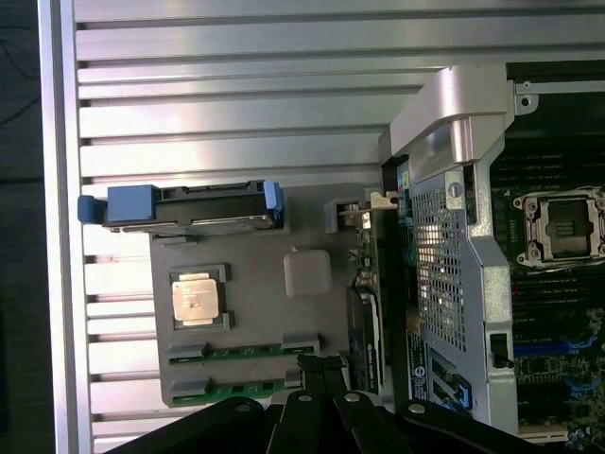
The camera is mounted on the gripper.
Input: how far between point [478, 204] and the silver processor chip at [199, 298]
A rough figure will do. Don't use digits.
Output: twenty-five centimetres
Input: Which is closer to where the photo was taken from, point [92, 19] or point [560, 100]?
Output: point [560, 100]
Input: camera to point [336, 298] distance pls
A rough figure will do. Don't use digits.
Output: thirty-seven centimetres
Input: Any idea how far point [560, 100] is from point [92, 19]? A rough figure will do. Don't use digits.
Output: forty-three centimetres
Input: hey which is further back, point [561, 104] or the silver processor chip at [199, 298]
Output: the silver processor chip at [199, 298]
Input: Report the depth value at point [523, 356]. A rough figure will do. Don't use digits.
Output: thirty-seven centimetres
Input: Judging from the image, how far is point [336, 298] from point [51, 164]? A rough figure will do. Don't use digits.
Output: thirty-two centimetres
